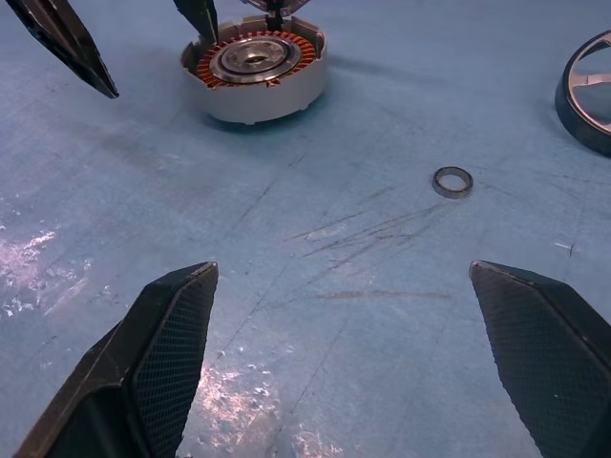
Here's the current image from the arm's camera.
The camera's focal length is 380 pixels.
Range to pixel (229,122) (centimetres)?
roughly 25.4 cm
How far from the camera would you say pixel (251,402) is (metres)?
roughly 0.148 m
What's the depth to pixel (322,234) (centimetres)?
roughly 19.1 cm
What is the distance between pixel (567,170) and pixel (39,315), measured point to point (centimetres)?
roughly 27.9 cm
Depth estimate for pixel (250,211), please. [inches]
roughly 8.0 in
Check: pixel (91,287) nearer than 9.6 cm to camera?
nope
